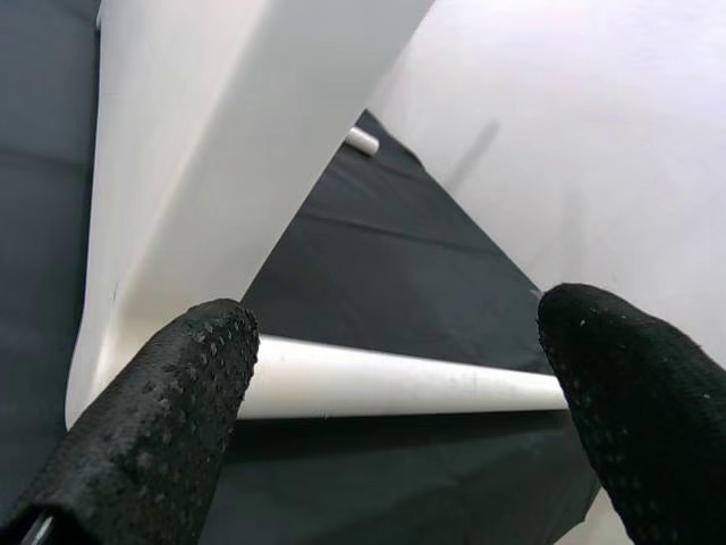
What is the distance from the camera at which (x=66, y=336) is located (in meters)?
0.18

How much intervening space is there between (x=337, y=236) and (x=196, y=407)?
358mm

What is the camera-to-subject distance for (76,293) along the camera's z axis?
0.666 ft

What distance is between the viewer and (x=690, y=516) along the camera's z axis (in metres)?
0.06

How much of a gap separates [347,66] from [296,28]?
1.5 centimetres

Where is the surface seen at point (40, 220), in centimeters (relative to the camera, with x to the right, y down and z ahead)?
(-15.8, -2.4, 22.2)

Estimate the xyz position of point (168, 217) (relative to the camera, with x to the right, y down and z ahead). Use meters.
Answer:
(-0.050, -0.013, 0.115)

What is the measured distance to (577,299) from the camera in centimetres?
9.0

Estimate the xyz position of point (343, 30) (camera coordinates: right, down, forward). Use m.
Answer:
(-0.006, -0.053, 0.101)

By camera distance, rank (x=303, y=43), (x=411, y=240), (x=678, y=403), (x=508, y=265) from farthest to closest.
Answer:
(x=508, y=265)
(x=411, y=240)
(x=303, y=43)
(x=678, y=403)

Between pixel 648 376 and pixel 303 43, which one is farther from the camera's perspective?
pixel 303 43

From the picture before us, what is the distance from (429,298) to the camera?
1.420 ft

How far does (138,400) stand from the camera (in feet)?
0.20

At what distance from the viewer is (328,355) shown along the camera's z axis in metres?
0.20

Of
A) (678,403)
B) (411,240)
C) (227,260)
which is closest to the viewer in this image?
(678,403)

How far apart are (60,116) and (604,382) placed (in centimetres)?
34.7

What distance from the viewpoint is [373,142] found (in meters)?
0.73

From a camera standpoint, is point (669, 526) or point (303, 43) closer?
point (669, 526)

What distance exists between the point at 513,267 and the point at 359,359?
0.56 meters

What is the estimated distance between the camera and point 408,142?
87.5cm

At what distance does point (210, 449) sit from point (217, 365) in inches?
0.53

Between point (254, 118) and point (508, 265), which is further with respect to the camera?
point (508, 265)

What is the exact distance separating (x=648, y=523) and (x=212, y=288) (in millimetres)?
110
